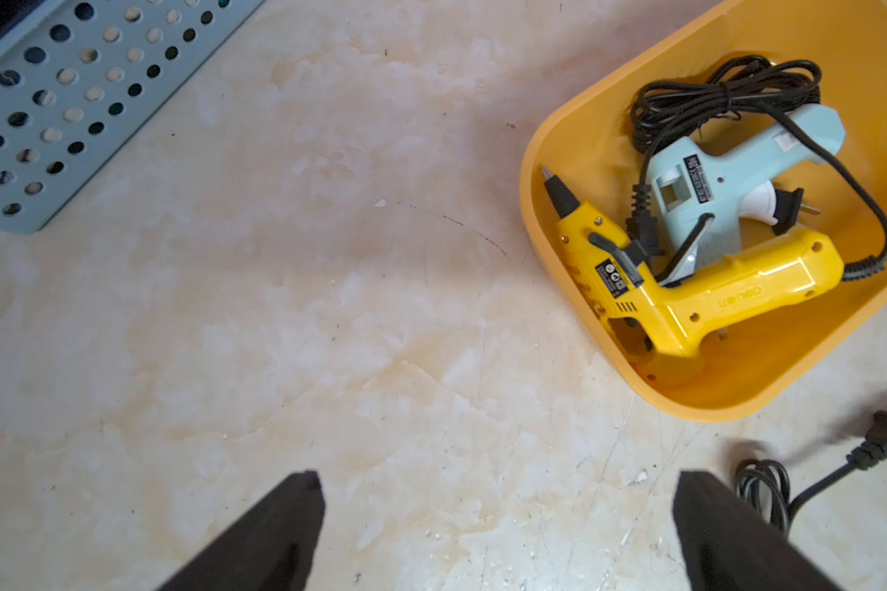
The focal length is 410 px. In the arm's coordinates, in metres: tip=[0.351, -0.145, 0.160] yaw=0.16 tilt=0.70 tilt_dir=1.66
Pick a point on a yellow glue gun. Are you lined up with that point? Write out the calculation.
Yellow glue gun: pixel (658, 321)
Going straight down, the gripper lands at: (483, 415)
Error right in the image ≈ 0.090 m
Error up in the image ≈ 0.047 m
Image right, in the arm's axes = (cos(yaw), sin(yaw)) = (cos(0.16), sin(0.16)) = (0.987, 0.159)
Image up, in the arm's axes = (-sin(yaw), cos(yaw)) = (-0.159, 0.987)
Move = error right × image right + error up × image up = 0.090 × (0.987, 0.159) + 0.047 × (-0.159, 0.987) = (0.081, 0.061) m
Target = tip + move = (0.351, -0.145) + (0.081, 0.061) = (0.432, -0.084) m
Length of the move = √(0.081² + 0.061²) = 0.101 m
Lined up (within 0.02 m)? 0.101 ≥ 0.02, so no
